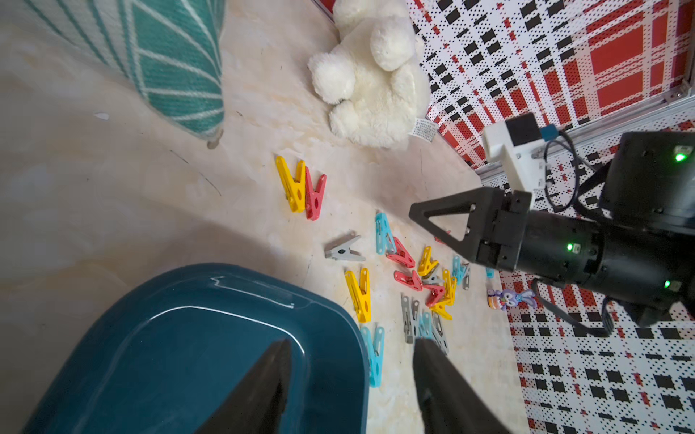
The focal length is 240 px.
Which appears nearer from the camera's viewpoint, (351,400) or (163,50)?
(163,50)

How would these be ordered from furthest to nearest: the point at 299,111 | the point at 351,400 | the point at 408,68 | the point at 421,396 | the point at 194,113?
the point at 299,111 → the point at 408,68 → the point at 351,400 → the point at 194,113 → the point at 421,396

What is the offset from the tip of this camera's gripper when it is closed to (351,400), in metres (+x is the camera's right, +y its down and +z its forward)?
(0.000, 0.077, 0.084)

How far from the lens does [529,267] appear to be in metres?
0.217

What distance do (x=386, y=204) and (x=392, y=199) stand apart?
0.022 m

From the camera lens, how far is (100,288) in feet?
0.468

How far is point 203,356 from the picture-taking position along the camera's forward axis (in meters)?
0.165

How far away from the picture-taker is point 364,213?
332 millimetres

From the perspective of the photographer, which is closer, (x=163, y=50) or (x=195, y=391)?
(x=163, y=50)

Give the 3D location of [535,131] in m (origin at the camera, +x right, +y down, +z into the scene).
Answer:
(0.177, -0.075, 0.235)

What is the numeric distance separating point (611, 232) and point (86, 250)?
0.367 metres

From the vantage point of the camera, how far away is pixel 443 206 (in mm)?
249

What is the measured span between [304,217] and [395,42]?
193 millimetres

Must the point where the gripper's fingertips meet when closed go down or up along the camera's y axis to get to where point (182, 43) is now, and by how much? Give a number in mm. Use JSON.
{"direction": "up", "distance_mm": 116}

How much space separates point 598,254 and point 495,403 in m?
0.398

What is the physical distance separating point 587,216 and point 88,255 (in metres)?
0.369

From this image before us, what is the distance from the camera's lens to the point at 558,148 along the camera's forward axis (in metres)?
0.701

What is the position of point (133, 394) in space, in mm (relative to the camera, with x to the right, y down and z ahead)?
(-124, 96, 138)

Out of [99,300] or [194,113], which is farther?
[99,300]

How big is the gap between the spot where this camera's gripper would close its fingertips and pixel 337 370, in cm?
12.0

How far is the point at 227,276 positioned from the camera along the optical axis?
132 mm

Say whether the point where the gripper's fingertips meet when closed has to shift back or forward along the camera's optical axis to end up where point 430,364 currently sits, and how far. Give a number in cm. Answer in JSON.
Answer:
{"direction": "back", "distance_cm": 1.8}

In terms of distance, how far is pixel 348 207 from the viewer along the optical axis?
312 mm

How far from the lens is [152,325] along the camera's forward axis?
0.151 meters

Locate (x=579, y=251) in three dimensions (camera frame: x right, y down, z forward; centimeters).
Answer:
(18.5, 2.8, 19.7)

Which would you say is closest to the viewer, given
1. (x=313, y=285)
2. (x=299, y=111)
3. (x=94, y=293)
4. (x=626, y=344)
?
(x=94, y=293)

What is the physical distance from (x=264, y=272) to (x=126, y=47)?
0.162 metres
